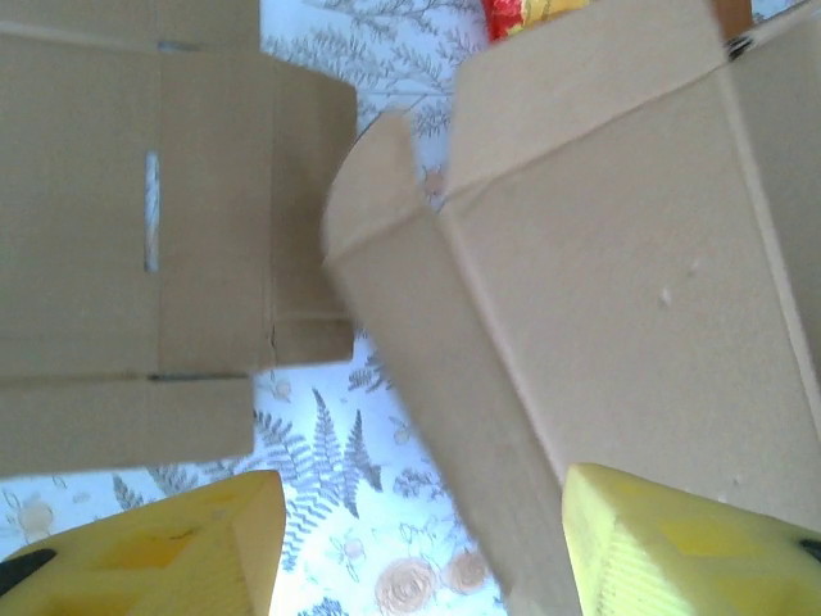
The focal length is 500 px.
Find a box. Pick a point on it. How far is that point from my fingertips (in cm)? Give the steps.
Where the fingertips would meet: pixel (424, 491), depth ~ 9.4 cm
Box: pixel (135, 356), depth ~ 24.3 cm
Forward = object depth - fingertip depth = 24.3 - 9.4 = 14.9 cm
Right of the fingertips ~ -13.9 cm
Down from the fingertips ~ -1.1 cm
Straight-line distance = sqrt(forward**2 + right**2 + down**2) = sqrt(14.9**2 + (-13.9)**2 + (-1.1)**2) = 20.4 cm
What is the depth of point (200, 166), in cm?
24.3
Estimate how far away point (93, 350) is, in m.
0.237
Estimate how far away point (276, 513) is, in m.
0.089
